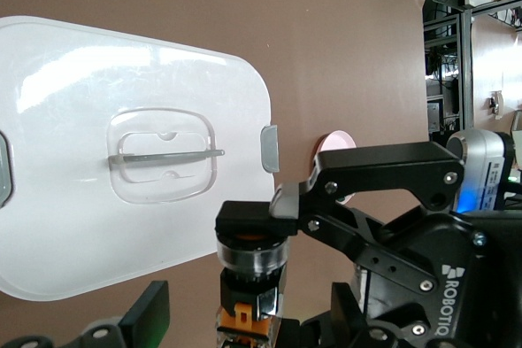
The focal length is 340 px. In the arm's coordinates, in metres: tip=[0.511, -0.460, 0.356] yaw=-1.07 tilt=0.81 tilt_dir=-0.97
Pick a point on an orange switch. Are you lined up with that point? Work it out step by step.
Orange switch: at (248, 290)
Where the gripper would land if lowered straight down: (249, 306)
Error right in the picture ≈ -0.010 m
Error up in the picture ≈ 0.013 m
Picture right, in the arm's axes = (cos(yaw), sin(yaw)) = (cos(-1.07), sin(-1.07)) = (0.480, -0.877)
Picture up, in the arm's axes = (-sin(yaw), cos(yaw)) = (0.877, 0.480)
Move = error right × picture right + error up × picture up = -0.010 × (0.480, -0.877) + 0.013 × (0.877, 0.480) = (0.007, 0.015) m
Target = tip + move = (0.511, -0.460) + (0.007, 0.015) = (0.518, -0.445) m
Distance to move = √(0.007² + 0.015²) = 0.017 m
Lined up (within 0.02 m)? 0.017 < 0.02, so yes
